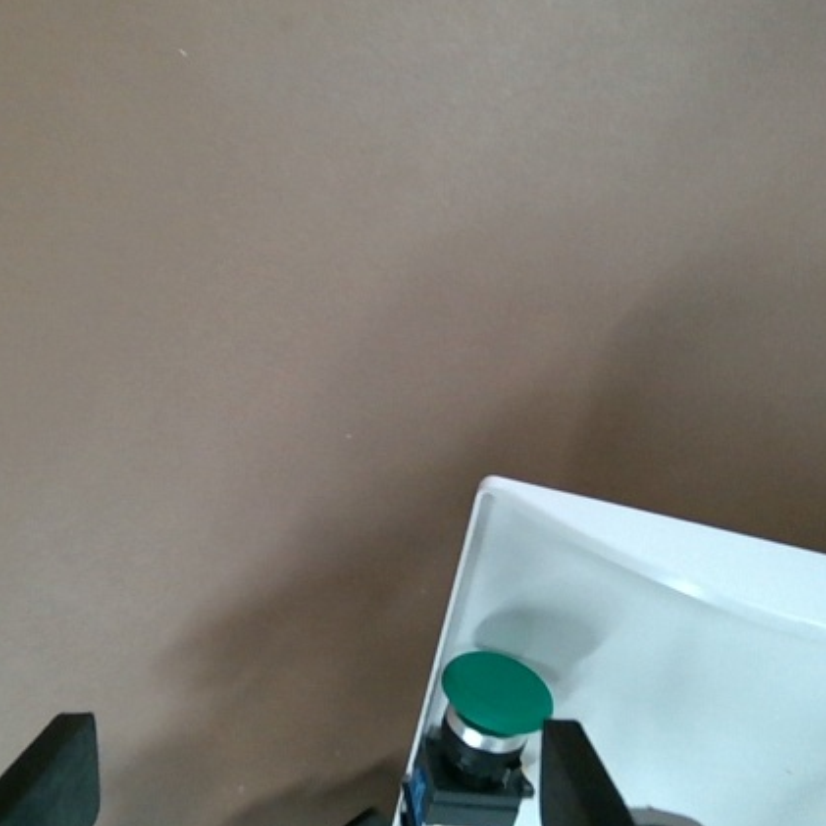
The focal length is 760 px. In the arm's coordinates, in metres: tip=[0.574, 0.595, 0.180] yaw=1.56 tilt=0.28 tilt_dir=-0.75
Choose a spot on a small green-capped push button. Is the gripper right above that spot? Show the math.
Small green-capped push button: pixel (495, 693)
Going straight down, the gripper lands at: (426, 464)
Error right in the picture ~ 0.035 m
Error up in the picture ~ -0.049 m
Picture right, in the arm's axes = (cos(yaw), sin(yaw)) = (cos(1.56), sin(1.56)) = (0.011, 1.000)
Picture up, in the arm's axes = (-sin(yaw), cos(yaw)) = (-1.000, 0.011)
Move = error right * picture right + error up * picture up = 0.035 * (0.011, 1.000) + (-0.049) * (-1.000, 0.011) = (0.049, 0.034) m
Goal = tip + move = (0.574, 0.595) + (0.049, 0.034) = (0.623, 0.629) m
Length of the move = sqrt(0.049**2 + 0.034**2) = 0.060 m
Lined up (within 0.02 m)? 0.060 >= 0.02, so no
